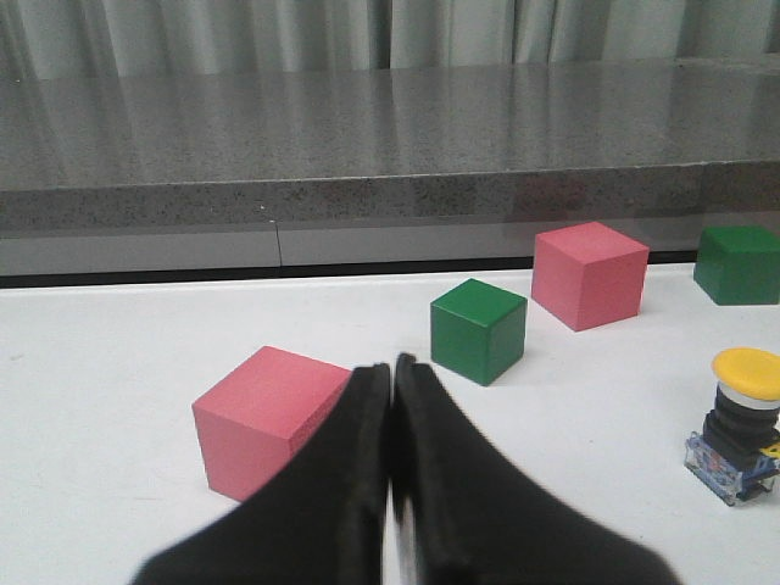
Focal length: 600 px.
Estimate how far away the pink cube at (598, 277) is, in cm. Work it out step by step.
Physical span ≈ 8.3 cm
Endpoints: (533, 272), (642, 281)
Apparent span = √((642 − 533)² + (281 − 272)²) = 109 px
Depth = focal length × physical span / apparent span = 600 × 8.3 / 109 = 45.7 cm
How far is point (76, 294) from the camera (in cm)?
54.7
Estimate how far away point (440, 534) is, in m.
0.063
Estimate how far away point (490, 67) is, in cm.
104.5
